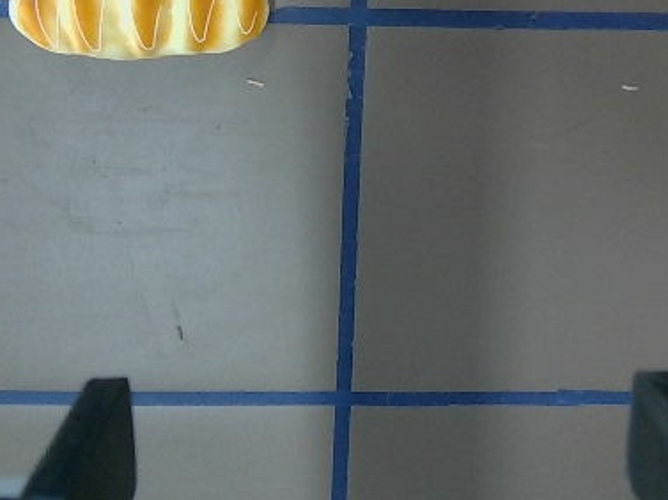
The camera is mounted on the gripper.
In terms of distance from the camera, does point (186, 415) exceed point (511, 23)? yes
what is distance of point (181, 140) to the camera
Use inches. Digits only. 18.9
Give me the range from the camera to point (404, 167). Use inches. Digits only. 19.3
At what distance from the camera does point (328, 415) appear? Use inches. Digits only. 21.4
Could you estimate how far point (535, 396) is from the camera? Use inches. Digits only. 21.5
